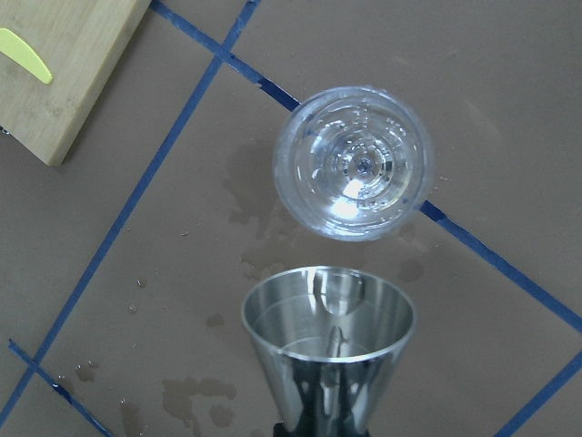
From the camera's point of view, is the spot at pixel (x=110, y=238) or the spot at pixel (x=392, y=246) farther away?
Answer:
Between the spot at pixel (x=392, y=246) and the spot at pixel (x=110, y=238), the object deeper in the scene is the spot at pixel (x=110, y=238).
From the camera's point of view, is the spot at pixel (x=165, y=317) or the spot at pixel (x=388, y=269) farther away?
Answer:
Between the spot at pixel (x=388, y=269) and the spot at pixel (x=165, y=317), the object deeper in the scene is the spot at pixel (x=165, y=317).
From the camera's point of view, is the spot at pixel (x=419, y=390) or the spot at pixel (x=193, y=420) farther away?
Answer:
Between the spot at pixel (x=193, y=420) and the spot at pixel (x=419, y=390), the object deeper in the scene is the spot at pixel (x=193, y=420).
